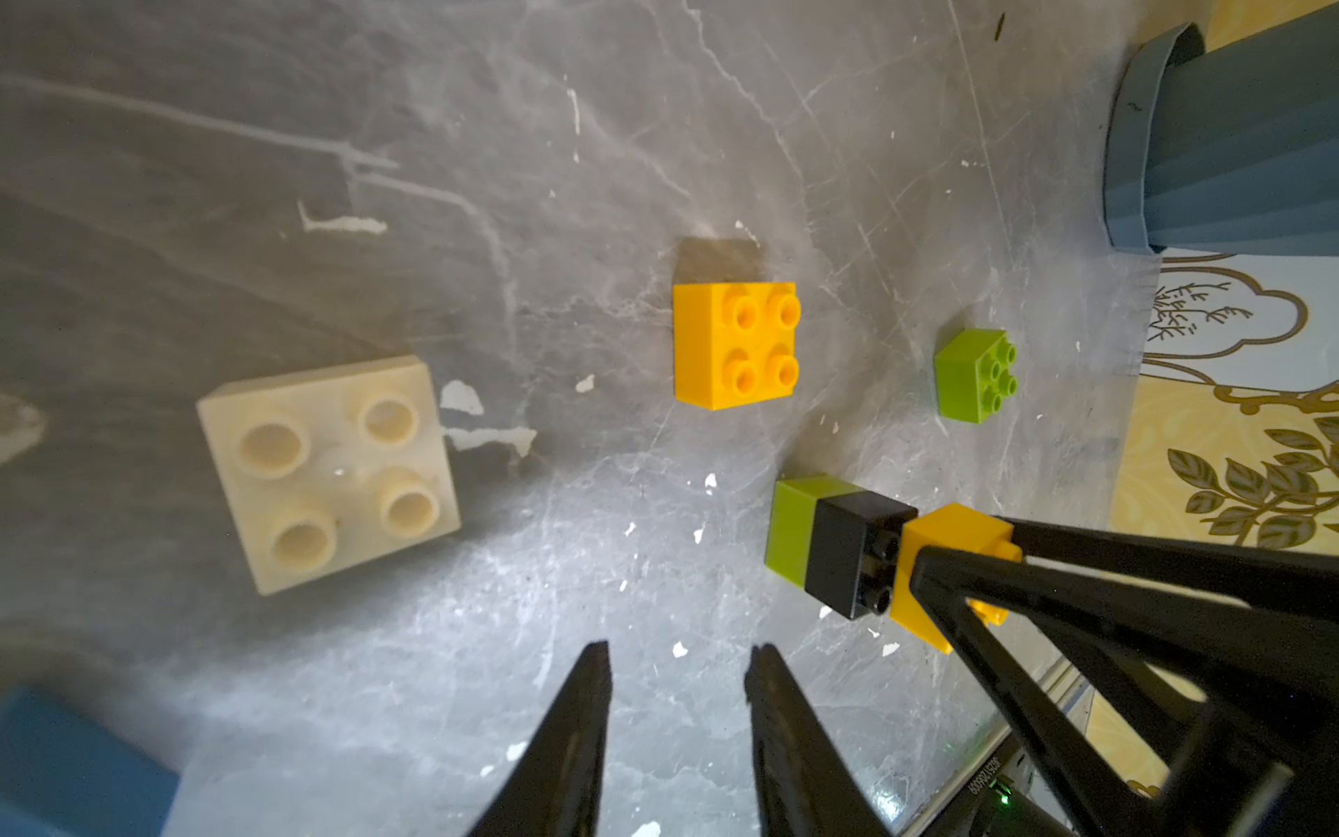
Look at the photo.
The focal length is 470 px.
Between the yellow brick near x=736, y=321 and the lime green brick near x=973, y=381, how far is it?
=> Straight line: 15.0 cm.
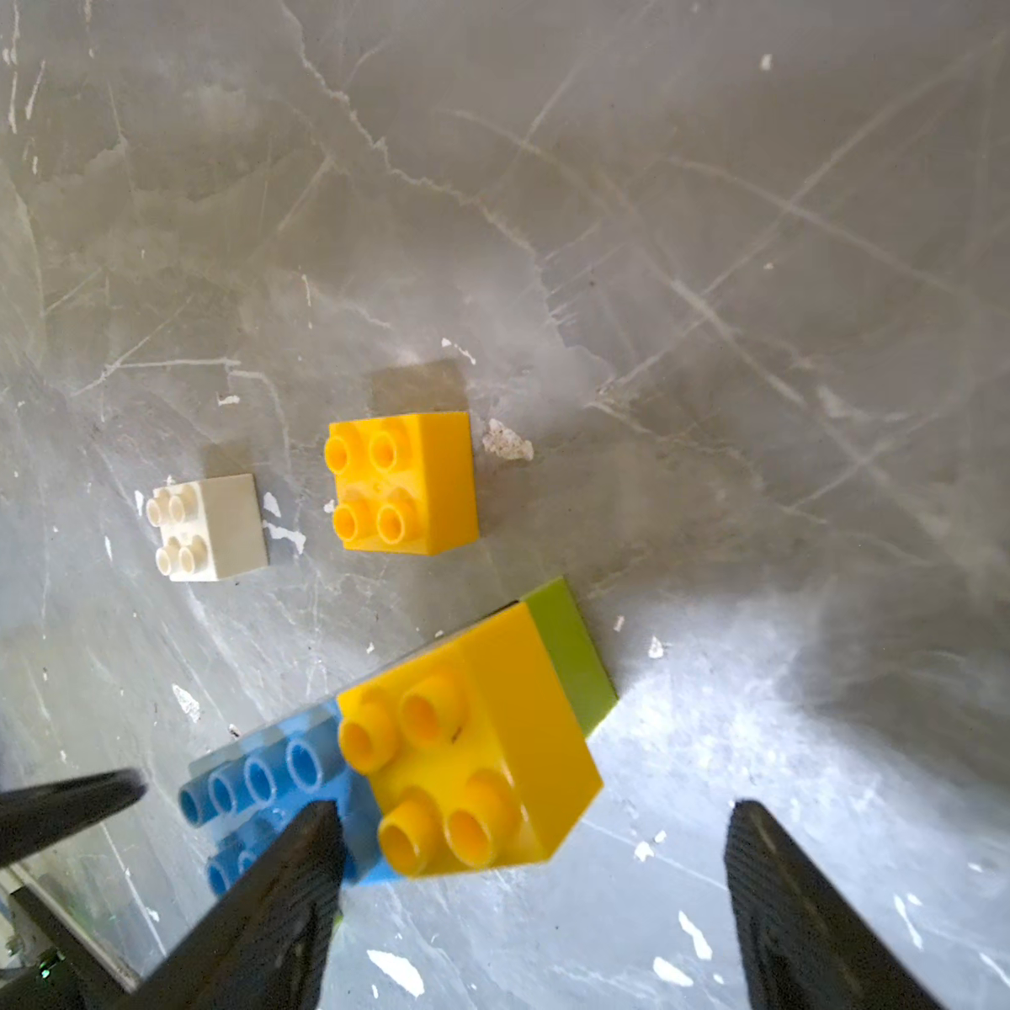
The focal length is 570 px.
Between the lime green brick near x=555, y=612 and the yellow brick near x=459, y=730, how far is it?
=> Straight line: 4.1 cm.
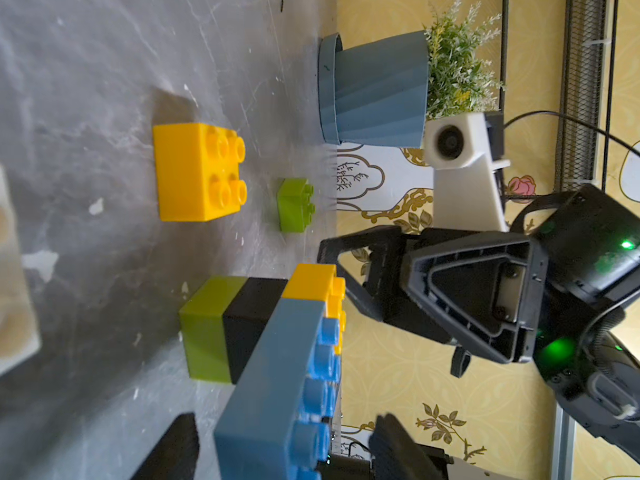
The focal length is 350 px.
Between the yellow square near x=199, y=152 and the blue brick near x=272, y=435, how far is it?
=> Straight line: 8.3 cm.
